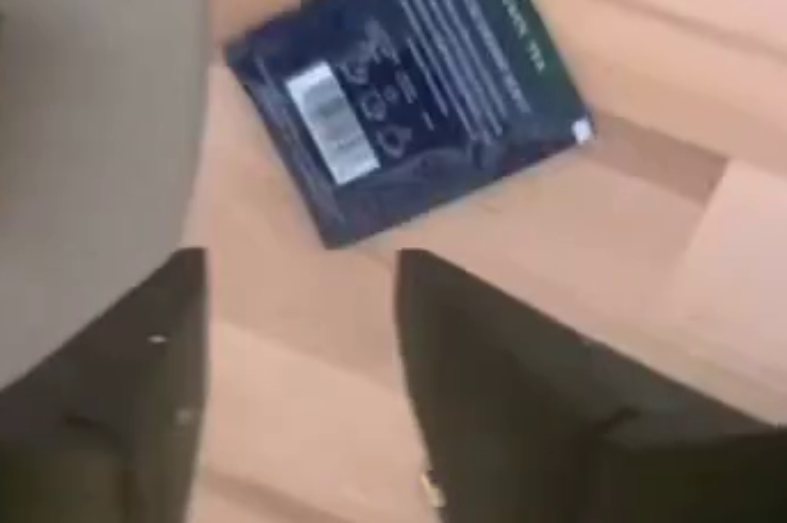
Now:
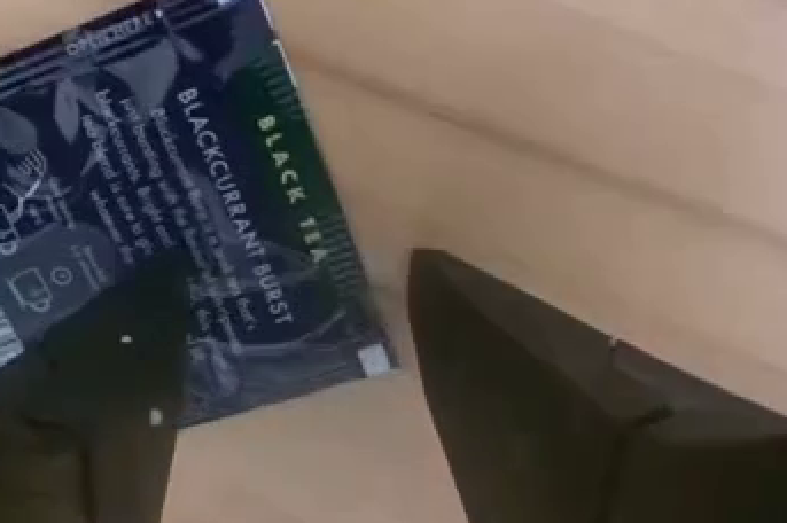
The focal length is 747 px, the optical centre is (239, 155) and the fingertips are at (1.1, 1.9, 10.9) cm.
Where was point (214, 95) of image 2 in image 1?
out of view
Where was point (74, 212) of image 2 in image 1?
[398, 54]
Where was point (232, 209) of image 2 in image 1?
[488, 42]
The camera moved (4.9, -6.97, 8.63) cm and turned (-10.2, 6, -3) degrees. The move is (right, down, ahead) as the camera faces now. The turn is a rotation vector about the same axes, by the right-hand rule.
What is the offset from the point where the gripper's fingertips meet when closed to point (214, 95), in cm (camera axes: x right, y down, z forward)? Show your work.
Match in image 1: out of view, so can't triangulate
Estimated depth ≈ 10.5 cm
Right of the camera = (x - centre x) · depth / focal length = (214 - 239) · 10.5 / 747 = -0.4 cm
Down from the camera = (y - centre y) · depth / focal length = (95 - 155) · 10.5 / 747 = -0.8 cm
From the fingertips = (right, down, depth) - fingertips = (-0.4, -0.8, 10.5) - (1.1, 1.9, 10.9) = (-1.5, -2.7, -0.4) cm
Is that point where the fingertips would close? no
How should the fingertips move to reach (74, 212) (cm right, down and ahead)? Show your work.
Match in image 1: (398, 54)
Lens distortion: small
With the camera's turn undone = (398, 54) rotated by (10.2, -6, 3) degrees = (331, -77)
Parallax in y = -77 - 212 = -289 px
Pixels from centre = -77 - 155 = -232 px
Depth = (focal length · move down - pixels from centre · move ahead) / parallax = (747 · (-6.97) - (-232) · 8.63) / (-289) = (-5206.59 - (-2002.16)) / (-289) = -3204.43 / (-289) = 11.1 cm
Right of the camera = (x - centre x) · depth / focal length = (74 - 239) · 11.1 / 747 = -2.5 cm
Down from the camera = (y - centre y) · depth / focal length = (212 - 155) · 11.1 / 747 = 0.8 cm
From the fingertips = (right, down, depth) - fingertips = (-2.5, 0.8, 11.1) - (1.1, 1.9, 10.9) = (-3.6, -1.1, 0.2) cm
Is that point where the fingertips would close? maybe
